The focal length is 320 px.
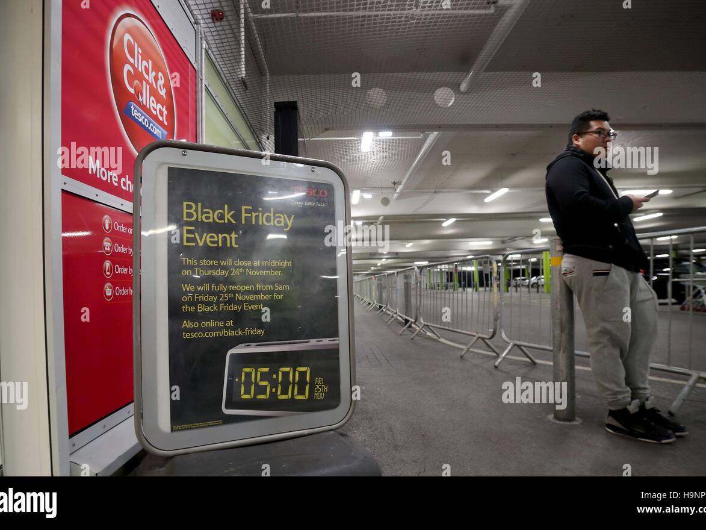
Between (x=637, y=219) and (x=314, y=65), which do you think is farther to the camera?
(x=637, y=219)

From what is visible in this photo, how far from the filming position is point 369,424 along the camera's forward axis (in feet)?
7.91

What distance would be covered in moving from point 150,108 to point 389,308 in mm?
9023

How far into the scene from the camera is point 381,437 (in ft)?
7.23

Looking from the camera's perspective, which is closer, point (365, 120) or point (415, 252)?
point (365, 120)

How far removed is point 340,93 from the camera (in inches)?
174

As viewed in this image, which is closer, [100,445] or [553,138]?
[100,445]

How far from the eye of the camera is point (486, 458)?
1895 millimetres

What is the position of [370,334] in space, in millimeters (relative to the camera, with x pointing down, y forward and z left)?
(1512, 6979, -386)

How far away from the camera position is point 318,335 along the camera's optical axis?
4.33 ft

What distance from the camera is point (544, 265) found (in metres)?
4.89

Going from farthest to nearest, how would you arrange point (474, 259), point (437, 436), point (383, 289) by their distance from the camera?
point (383, 289) → point (474, 259) → point (437, 436)

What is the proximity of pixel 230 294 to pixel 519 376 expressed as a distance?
135 inches

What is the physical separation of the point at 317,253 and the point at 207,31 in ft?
8.28

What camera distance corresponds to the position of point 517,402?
2.78 metres

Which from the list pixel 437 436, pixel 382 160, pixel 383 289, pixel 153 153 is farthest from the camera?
pixel 383 289

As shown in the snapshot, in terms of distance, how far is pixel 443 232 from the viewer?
48.9 feet

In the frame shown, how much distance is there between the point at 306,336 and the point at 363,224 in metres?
12.2

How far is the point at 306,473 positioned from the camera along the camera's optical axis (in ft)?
3.40

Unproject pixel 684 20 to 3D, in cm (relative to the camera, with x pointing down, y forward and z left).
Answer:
(-270, 351, -366)

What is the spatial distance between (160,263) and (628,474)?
8.27 feet

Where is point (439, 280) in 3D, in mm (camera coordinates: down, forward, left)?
(307, 6361, -1714)

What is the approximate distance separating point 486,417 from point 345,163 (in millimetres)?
5417
